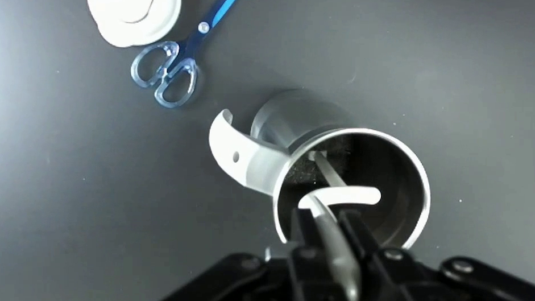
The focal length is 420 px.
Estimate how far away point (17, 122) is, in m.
0.438
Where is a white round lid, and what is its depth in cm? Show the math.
Position in the image: (135, 8)
Endpoints: (92, 15), (178, 15)
Size in the image = 178 - 92 = 86 px
Physical size ~ 8.3 cm
Depth = focal length * physical size / size in the image = 420 * 8.3 / 86 = 40.5 cm
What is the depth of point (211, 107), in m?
0.440
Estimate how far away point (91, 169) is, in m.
0.454
